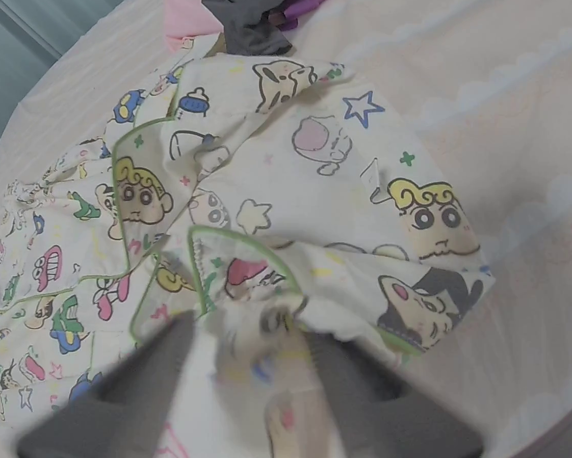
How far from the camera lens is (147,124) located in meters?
0.139

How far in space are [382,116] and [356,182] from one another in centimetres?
4.6

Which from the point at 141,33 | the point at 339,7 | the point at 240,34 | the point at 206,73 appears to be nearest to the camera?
the point at 206,73

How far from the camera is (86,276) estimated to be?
17.3 centimetres

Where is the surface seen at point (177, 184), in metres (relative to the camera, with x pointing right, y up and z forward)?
(-0.072, 0.028, 0.164)

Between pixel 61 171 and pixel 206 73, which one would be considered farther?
pixel 61 171

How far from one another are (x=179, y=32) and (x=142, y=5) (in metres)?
0.494

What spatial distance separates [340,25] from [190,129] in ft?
0.531

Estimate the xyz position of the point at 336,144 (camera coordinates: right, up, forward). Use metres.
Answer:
(0.029, 0.046, 0.143)

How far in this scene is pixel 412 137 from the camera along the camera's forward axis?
5.19 inches

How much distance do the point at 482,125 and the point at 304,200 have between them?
11.0 cm

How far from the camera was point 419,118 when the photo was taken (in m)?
0.139

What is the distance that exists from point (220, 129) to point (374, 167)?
90 millimetres

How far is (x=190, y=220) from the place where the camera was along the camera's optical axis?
164 millimetres

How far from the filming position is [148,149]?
0.146 meters

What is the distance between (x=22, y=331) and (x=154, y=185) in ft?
0.768

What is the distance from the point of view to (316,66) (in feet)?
0.476

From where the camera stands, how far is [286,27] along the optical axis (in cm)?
20.7

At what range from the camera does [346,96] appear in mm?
150

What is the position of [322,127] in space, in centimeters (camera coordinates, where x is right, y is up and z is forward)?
(2.3, 5.8, 14.8)

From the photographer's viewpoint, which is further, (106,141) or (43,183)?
(43,183)

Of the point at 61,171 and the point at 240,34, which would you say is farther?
the point at 61,171

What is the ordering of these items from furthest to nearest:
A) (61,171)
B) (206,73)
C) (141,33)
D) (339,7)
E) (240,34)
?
1. (141,33)
2. (61,171)
3. (339,7)
4. (240,34)
5. (206,73)
